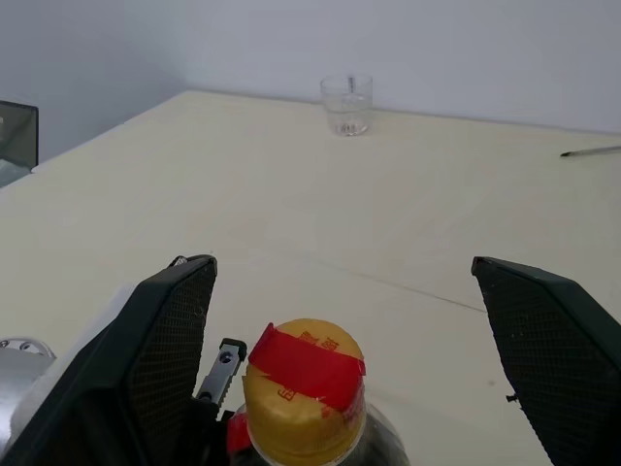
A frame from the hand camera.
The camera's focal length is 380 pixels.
How do point (348, 218) and point (175, 269) compare, which is closer to the camera?
Answer:
point (175, 269)
How do the yellowish cap at pixel (302, 392) and point (355, 277) compare, which is closer to the camera?
Answer:
the yellowish cap at pixel (302, 392)
How do point (365, 268) and point (315, 393) compare, which is closer to the camera?
Answer:
point (315, 393)
From this vantage point, how far off is point (142, 286) in cm?
Answer:
7.4 cm
I want to know how far point (293, 370) is from the camera. Use cm.
Answer:
9.1 cm
Could you tell me how far apart the yellowish cap at pixel (302, 392) and point (355, 277) really are in cm?
Answer:
30.9 cm
Can you measure point (175, 269) to point (348, 218) in cm?
Answer:
39.0 cm
